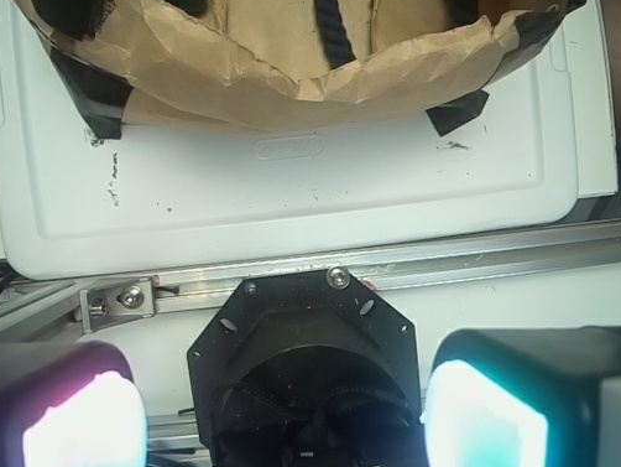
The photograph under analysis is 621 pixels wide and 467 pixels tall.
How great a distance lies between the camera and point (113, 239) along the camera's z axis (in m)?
0.267

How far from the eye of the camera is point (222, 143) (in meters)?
0.273

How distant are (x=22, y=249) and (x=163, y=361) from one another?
12.6 cm

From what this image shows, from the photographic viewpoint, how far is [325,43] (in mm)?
262

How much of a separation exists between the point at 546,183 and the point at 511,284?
0.073 metres

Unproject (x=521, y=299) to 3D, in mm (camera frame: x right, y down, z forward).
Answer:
(143, 44, 285)

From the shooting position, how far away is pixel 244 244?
272 millimetres

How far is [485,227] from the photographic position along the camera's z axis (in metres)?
0.284

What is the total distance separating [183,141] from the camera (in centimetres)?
27.2

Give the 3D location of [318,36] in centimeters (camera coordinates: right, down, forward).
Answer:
(0.6, -12.9, 26.4)

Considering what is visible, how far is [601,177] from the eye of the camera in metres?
0.292

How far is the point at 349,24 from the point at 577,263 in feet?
0.735

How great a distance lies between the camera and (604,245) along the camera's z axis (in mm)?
290

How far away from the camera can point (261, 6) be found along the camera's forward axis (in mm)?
262

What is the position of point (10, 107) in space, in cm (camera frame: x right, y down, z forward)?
(-21.2, -9.0, 26.0)

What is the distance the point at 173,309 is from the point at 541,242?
253 mm

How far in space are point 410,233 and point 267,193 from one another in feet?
0.324

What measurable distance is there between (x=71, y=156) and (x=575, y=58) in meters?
0.366
